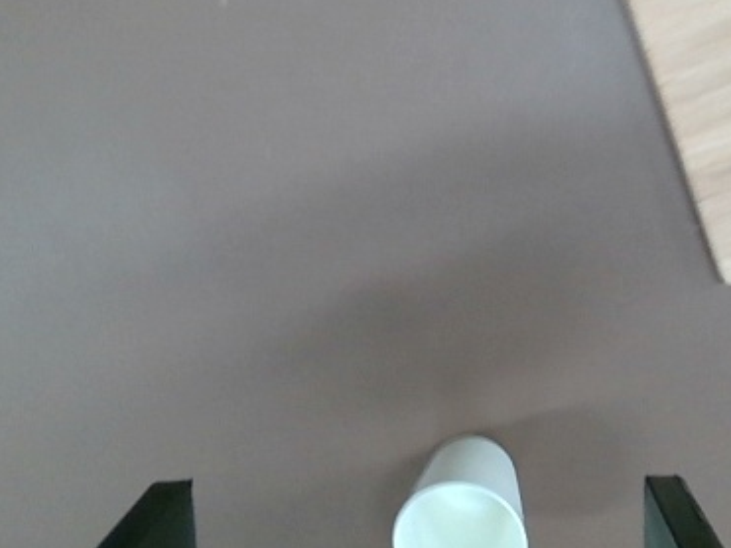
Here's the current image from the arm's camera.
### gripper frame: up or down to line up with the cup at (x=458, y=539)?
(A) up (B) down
(B)

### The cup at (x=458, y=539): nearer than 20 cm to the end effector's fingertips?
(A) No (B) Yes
(A)

